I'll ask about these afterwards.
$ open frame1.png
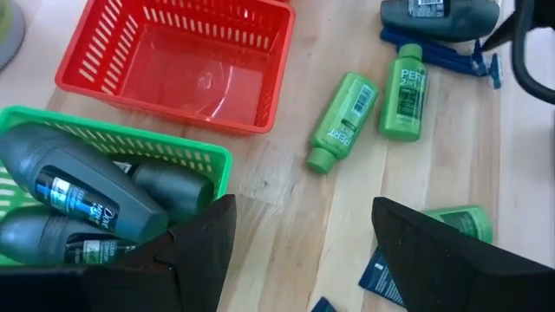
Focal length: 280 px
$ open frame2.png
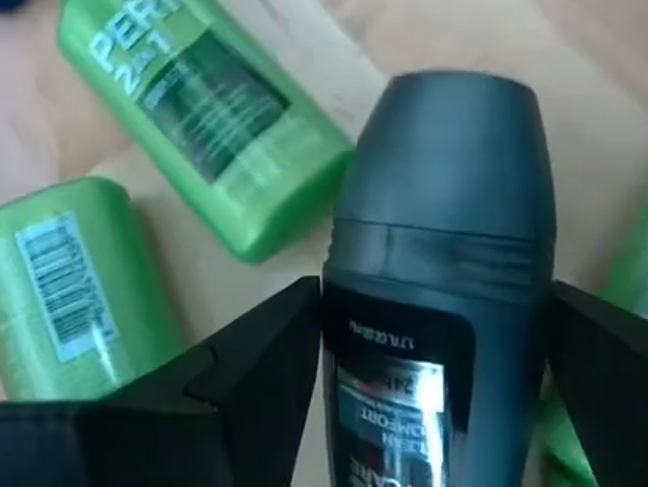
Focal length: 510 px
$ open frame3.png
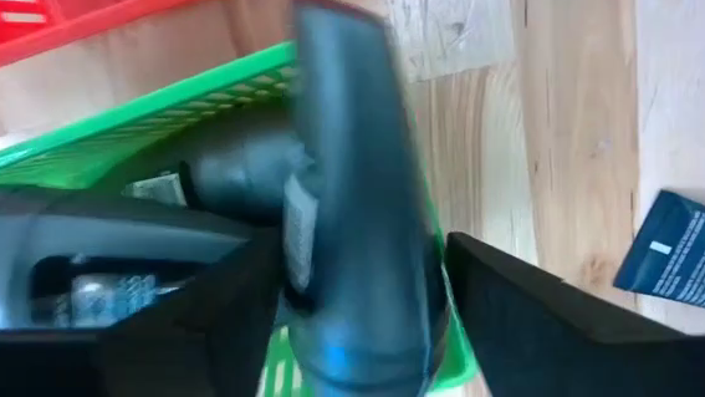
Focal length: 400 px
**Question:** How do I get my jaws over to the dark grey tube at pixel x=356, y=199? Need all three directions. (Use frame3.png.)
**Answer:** 0.4 centimetres to the left, 2.2 centimetres up and 2.0 centimetres back

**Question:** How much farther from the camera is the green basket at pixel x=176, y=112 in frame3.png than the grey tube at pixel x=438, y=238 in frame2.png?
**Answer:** 2.8 centimetres

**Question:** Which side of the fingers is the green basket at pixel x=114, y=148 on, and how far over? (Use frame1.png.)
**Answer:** 13.6 centimetres to the left

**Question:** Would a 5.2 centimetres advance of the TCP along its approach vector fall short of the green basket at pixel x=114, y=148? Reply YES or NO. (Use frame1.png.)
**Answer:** YES

